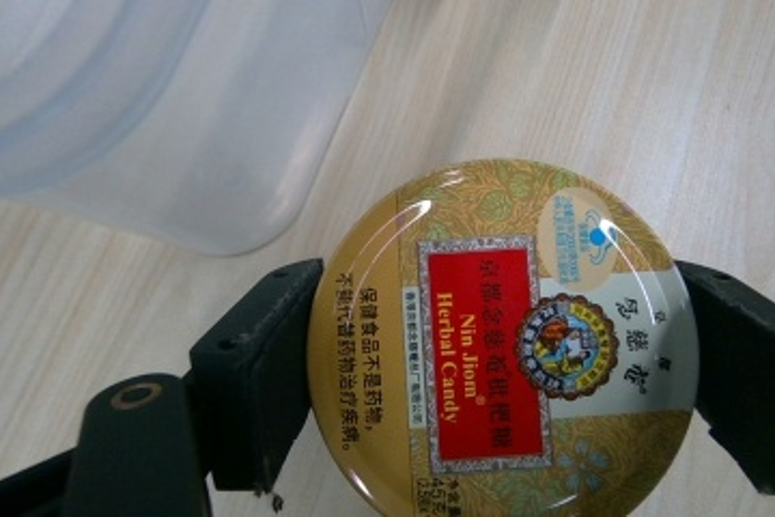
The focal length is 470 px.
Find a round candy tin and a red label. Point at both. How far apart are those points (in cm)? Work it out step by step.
Round candy tin: at (504, 352), depth ~ 7.9 cm
Red label: at (487, 408), depth ~ 7.8 cm
Offset across the image ~ 1.0 cm
Depth offset = 7.9 - 7.8 = 0.1 cm
Distance = sqrt(offset across the image**2 + depth offset**2) = sqrt(1.0**2 + 0.1**2) = 1.0 cm
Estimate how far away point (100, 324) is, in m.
0.16
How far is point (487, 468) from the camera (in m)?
0.08
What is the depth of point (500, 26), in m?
0.18
